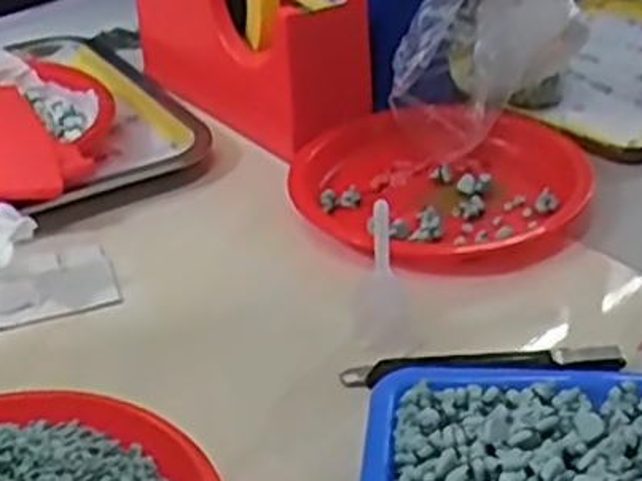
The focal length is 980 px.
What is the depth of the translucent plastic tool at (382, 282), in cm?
48.2
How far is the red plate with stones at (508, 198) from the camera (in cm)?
60.8
